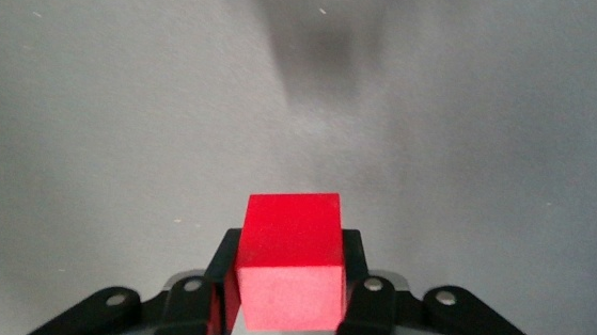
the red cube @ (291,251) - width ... 1.3 inches
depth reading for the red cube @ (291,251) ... 5.3 inches
